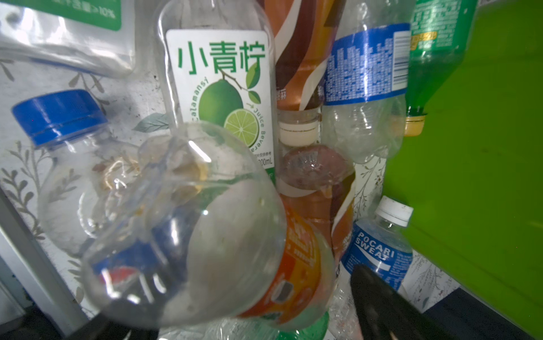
Operator: If the gripper and the blue-labelled bottle @ [63, 121] were listed in the camera's left-to-right order, would the blue-labelled bottle @ [63, 121] come first?
1. yes
2. no
Robot: 1.
Operator: Is it accurate to tell a viewer of this photo that the green bottle @ [442, 20] sits on the left side of the blue-labelled bottle @ [63, 121]?
1. no
2. yes
Robot: 1.
Operator: Which way should the gripper drift, right or left, to steer clear of the green bottle @ [442, 20]?
1. right
2. left
Robot: 2.
